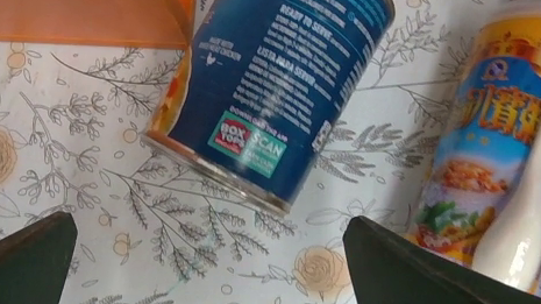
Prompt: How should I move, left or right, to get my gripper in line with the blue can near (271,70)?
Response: right

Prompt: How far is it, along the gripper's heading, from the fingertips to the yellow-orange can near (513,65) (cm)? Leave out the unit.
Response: 8.3

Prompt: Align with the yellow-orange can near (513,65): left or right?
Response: right

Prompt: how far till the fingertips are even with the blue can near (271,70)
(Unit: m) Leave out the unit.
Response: 0.072

